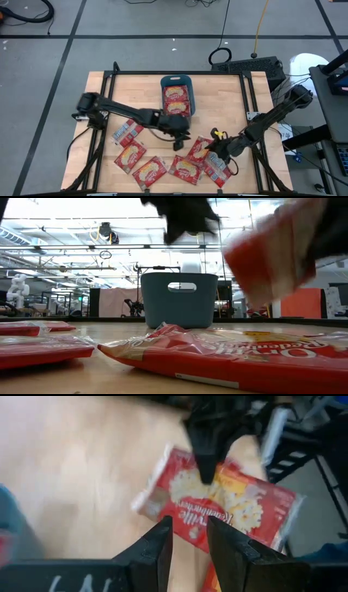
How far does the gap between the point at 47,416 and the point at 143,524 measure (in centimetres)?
26.8

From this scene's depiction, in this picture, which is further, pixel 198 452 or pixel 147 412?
pixel 147 412

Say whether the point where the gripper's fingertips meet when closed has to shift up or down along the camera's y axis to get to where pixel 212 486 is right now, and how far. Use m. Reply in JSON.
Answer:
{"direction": "up", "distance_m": 0.030}

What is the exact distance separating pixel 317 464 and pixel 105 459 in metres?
2.459

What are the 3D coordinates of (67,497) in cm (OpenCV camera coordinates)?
(-16.2, 0.3, 26.2)

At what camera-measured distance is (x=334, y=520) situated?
5.349 feet

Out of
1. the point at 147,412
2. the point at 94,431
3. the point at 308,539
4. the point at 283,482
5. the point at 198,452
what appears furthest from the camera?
the point at 283,482

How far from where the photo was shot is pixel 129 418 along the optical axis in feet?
1.230

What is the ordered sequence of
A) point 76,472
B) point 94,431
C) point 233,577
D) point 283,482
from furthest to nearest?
point 283,482, point 94,431, point 76,472, point 233,577

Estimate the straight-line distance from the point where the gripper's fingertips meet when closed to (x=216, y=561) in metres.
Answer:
0.027

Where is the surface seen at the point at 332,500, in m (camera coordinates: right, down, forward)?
(1.582, 0.051, 1.760)

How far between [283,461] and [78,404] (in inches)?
23.26

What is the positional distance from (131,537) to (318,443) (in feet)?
1.917

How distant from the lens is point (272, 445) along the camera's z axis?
0.428 m

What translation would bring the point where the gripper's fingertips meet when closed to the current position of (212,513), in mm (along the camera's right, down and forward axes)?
(32, 1, 91)

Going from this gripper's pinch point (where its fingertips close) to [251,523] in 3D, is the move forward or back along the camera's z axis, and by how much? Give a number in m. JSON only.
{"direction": "forward", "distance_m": 0.076}

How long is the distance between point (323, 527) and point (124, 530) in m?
1.918

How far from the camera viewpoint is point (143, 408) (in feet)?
1.325

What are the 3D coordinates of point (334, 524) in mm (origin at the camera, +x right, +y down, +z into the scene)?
(1473, 263, 1611)

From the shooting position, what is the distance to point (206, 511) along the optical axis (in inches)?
8.00

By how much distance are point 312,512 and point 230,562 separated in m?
1.971

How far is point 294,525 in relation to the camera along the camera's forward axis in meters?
1.469

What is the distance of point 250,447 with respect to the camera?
0.446 metres

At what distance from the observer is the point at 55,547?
228 millimetres

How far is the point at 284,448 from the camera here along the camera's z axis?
0.517m

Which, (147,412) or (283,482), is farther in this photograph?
(283,482)

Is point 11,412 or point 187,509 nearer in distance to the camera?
point 187,509
